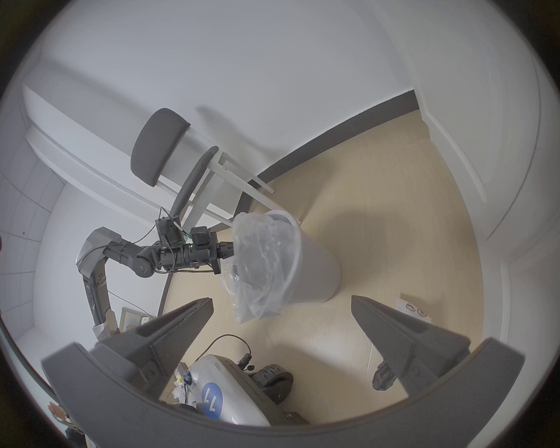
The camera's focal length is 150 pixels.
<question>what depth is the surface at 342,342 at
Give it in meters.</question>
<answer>0.317 m.</answer>
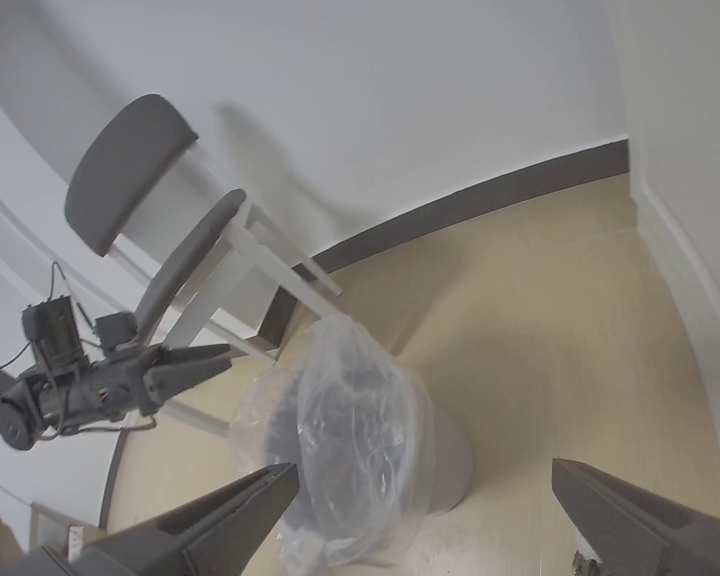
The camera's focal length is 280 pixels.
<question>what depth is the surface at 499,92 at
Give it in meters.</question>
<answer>0.479 m.</answer>
